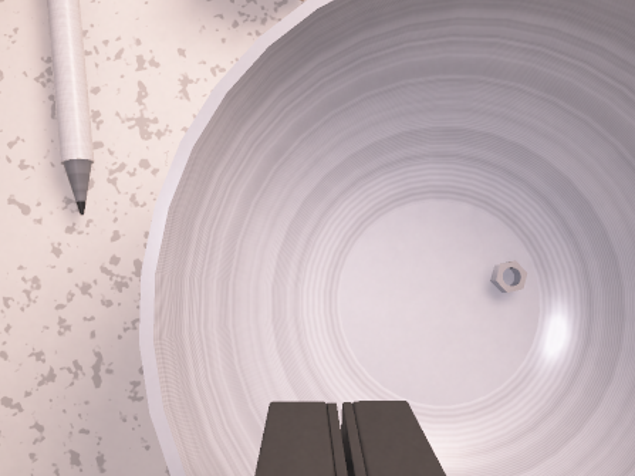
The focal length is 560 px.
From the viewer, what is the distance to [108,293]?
0.609 ft

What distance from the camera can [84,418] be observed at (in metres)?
0.18

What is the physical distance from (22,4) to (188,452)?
0.16 metres

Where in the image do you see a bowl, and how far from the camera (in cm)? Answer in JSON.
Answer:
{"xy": [448, 178], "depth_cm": 19.3}

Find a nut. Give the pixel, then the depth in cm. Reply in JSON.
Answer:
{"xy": [517, 276], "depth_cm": 19.1}

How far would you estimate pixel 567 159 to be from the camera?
0.18 metres

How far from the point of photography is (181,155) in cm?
12.3

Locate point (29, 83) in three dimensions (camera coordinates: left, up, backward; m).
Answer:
(0.099, 0.053, -0.190)

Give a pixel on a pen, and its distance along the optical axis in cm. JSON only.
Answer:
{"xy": [67, 46], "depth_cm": 18.2}

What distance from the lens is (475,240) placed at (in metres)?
0.19

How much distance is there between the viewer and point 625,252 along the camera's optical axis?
0.605 feet

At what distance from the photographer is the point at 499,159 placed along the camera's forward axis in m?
0.19

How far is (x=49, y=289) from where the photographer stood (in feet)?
0.60

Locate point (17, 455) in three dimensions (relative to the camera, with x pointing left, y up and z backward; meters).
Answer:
(0.097, -0.070, -0.178)
